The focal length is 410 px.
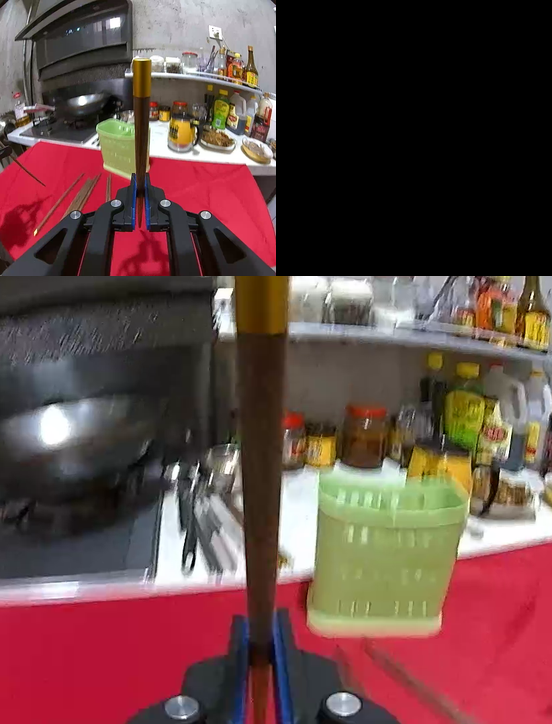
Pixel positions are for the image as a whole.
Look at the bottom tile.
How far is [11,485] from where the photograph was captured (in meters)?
0.461

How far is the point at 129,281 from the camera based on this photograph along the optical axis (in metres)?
0.658

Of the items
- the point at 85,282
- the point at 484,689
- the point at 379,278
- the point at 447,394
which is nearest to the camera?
the point at 484,689

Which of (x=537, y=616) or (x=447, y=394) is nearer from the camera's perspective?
(x=537, y=616)

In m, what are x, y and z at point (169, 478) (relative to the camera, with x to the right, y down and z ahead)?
(-0.197, -0.041, 0.747)

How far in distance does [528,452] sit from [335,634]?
0.801 m

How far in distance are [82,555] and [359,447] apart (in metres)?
0.566

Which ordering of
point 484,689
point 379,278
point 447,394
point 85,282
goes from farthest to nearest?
point 447,394, point 379,278, point 85,282, point 484,689

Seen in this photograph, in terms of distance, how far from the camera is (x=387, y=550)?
35.6 cm

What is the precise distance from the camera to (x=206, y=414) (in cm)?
81.4

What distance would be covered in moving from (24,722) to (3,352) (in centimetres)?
72.0

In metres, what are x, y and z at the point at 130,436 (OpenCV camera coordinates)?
(-0.191, -0.086, 0.521)

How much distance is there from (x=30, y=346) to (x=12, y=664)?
636mm

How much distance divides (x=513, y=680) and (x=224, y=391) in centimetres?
70.2

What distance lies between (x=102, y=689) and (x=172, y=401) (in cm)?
60.6

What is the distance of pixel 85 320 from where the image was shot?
68.9cm

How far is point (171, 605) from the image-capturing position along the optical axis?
0.417 meters

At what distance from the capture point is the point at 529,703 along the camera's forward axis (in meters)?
0.285

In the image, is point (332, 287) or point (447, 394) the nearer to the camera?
point (332, 287)

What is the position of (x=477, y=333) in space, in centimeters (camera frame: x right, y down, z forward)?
(42.7, -35.7, 75.2)

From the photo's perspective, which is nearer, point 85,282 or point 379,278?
point 85,282

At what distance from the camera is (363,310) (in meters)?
0.710

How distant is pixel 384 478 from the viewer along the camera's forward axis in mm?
818
